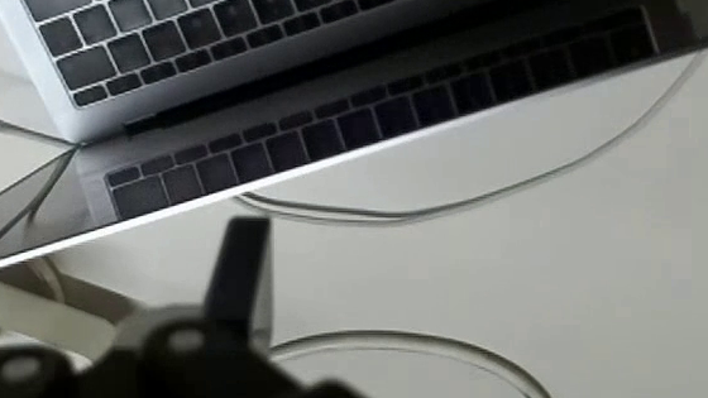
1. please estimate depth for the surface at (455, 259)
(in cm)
50.6
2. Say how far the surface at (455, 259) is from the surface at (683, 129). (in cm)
13.6
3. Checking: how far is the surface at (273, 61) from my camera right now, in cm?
44.9
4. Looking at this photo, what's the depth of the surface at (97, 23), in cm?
44.8
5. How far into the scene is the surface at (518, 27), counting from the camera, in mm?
387
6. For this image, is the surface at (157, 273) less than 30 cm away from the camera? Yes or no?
No.
